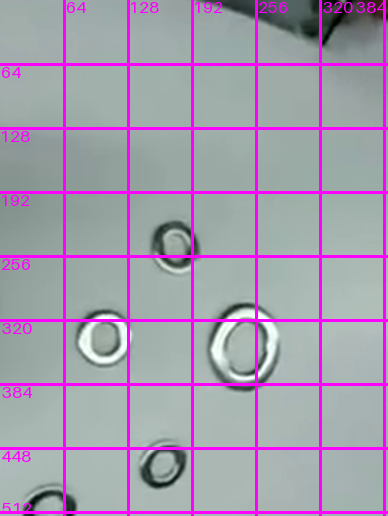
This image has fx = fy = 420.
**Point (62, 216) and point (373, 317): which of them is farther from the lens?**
point (373, 317)

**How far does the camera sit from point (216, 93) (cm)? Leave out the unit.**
17.8

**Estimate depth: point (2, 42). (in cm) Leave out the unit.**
13.0

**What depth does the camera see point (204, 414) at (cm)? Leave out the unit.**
15.4

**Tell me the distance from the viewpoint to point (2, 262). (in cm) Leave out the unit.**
12.1

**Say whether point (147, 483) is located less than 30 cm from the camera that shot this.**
yes

